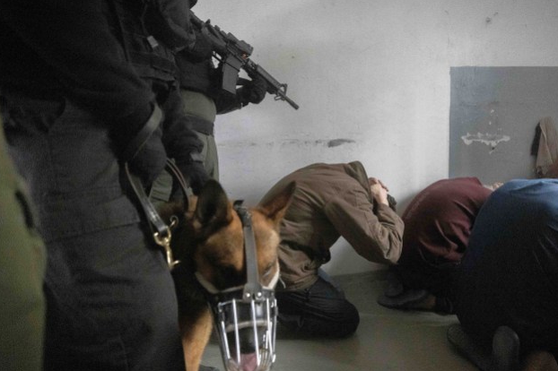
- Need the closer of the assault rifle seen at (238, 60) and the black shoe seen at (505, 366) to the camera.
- The black shoe is closest.
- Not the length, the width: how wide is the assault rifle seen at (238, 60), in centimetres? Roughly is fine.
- Approximately 22 centimetres.
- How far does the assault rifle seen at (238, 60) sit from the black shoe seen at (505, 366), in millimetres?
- Estimated: 1533 millimetres.
